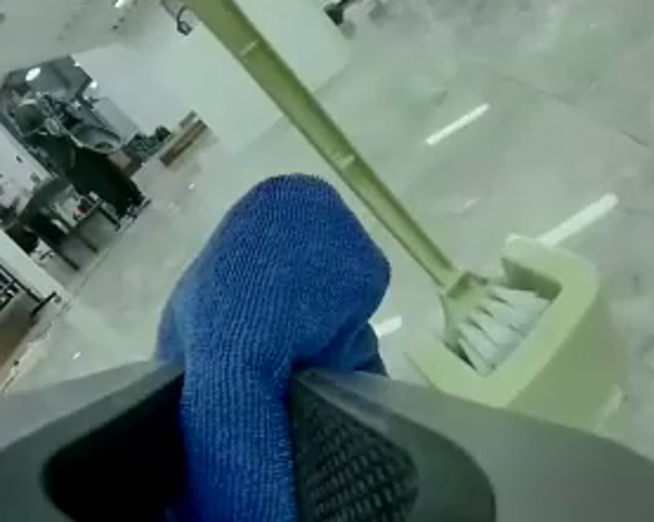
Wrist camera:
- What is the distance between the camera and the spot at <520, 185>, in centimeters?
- approximately 36.7 cm
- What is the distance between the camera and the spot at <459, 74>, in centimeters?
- approximately 63.1 cm
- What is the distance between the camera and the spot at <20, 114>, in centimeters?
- approximately 204.0 cm
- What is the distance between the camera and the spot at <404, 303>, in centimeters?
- approximately 37.8 cm
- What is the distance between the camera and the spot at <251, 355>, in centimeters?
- approximately 9.3 cm
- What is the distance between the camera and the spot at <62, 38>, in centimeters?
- approximately 365.8 cm
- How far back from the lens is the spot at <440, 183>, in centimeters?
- approximately 46.6 cm
